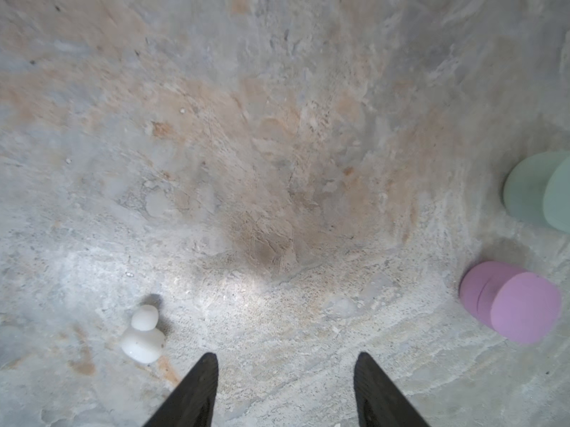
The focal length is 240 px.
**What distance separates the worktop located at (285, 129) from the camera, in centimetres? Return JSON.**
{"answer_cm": 12.1}

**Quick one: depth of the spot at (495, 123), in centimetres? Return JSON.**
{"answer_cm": 14.4}

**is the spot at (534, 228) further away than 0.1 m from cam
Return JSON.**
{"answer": true}

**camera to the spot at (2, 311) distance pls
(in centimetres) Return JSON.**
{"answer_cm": 11.1}

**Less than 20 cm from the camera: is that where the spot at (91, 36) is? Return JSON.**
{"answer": true}

